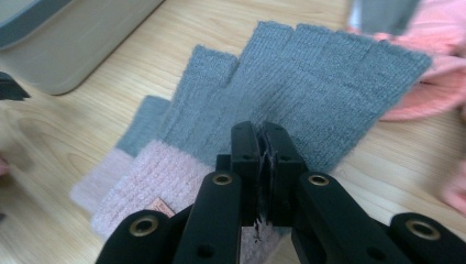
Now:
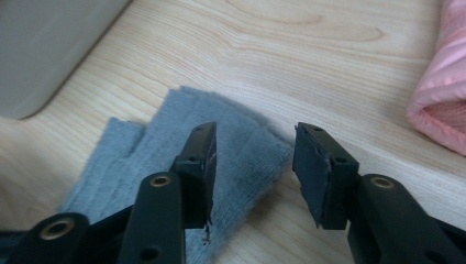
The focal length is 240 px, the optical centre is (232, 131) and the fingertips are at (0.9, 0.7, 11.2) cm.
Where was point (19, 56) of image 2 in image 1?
[71, 47]
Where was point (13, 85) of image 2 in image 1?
[63, 67]
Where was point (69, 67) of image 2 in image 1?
[100, 59]
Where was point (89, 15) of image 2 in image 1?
[119, 24]
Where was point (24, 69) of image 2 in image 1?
[72, 57]
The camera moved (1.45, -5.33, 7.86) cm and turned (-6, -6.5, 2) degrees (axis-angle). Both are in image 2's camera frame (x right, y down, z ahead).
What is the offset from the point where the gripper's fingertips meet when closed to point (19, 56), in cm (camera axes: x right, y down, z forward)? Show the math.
In image 1: (71, 47)
Lens distortion: small
With the camera's turn undone = (71, 47) rotated by (6, 6.5, -2) degrees = (99, 30)
Parallax in x = 99 - 19 = 80 px
Pixels from centre = 99 - 232 = -133 px
Depth = (focal length * move right - pixels from centre * move ahead) / parallax = (240 * 1.45 - (-133) * 7.86) / 80 = (348 - (-1045.38)) / 80 = 1393.38 / 80 = 17.4 cm
Right of the camera ~ -15.6 cm
Down from the camera ~ -5.5 cm
Offset = (right, down, depth) - fingertips = (-15.6, -5.5, 17.4) - (0.9, 0.7, 11.2) = (-16.5, -6.2, 6.2) cm
Between the fingers? no
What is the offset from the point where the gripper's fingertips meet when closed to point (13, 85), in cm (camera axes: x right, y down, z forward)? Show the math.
In image 1: (63, 67)
Lens distortion: small
With the camera's turn undone = (63, 67) rotated by (6, 6.5, -2) degrees = (94, 50)
Parallax in x = 94 - 13 = 81 px
Pixels from centre = 94 - 232 = -138 px
Depth = (focal length * move right - pixels from centre * move ahead) / parallax = (240 * 1.45 - (-138) * 7.86) / 81 = (348 - (-1084.68)) / 81 = 1432.68 / 81 = 17.7 cm
Right of the camera ~ -16.3 cm
Down from the camera ~ -3.5 cm
Offset = (right, down, depth) - fingertips = (-16.3, -3.5, 17.7) - (0.9, 0.7, 11.2) = (-17.2, -4.2, 6.5) cm
Between the fingers? no
